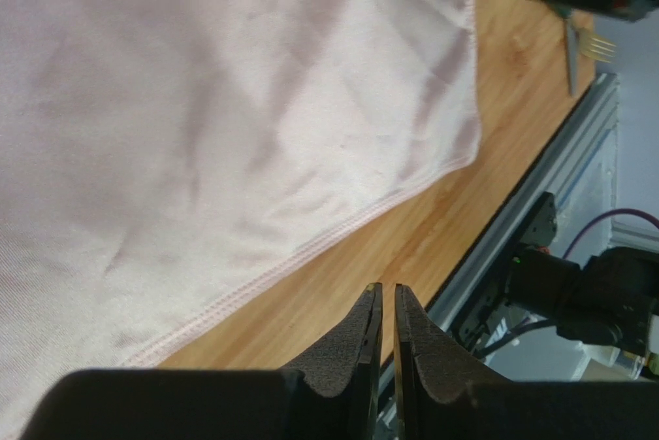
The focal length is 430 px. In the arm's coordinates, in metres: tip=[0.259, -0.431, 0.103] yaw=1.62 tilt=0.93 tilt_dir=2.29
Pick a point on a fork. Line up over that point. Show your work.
Fork: at (594, 48)
Where the gripper would land: (243, 227)
Gap right in the image ≈ 0.414 m
Gap up in the image ≈ 0.109 m
Image right, in the arm's axes = (cos(yaw), sin(yaw)) = (cos(1.62), sin(1.62)) = (-0.049, 0.999)
Image up, in the arm's axes = (-sin(yaw), cos(yaw)) = (-0.999, -0.049)
Move = gap right × image right + gap up × image up = 0.414 × (-0.049, 0.999) + 0.109 × (-0.999, -0.049) = (-0.129, 0.408) m
Target = tip + move = (0.259, -0.431) + (-0.129, 0.408) = (0.130, -0.023) m
Length of the move = √((-0.129)² + 0.408²) = 0.428 m
Lined up already (within 0.02 m)? 0.428 ≥ 0.02, so no
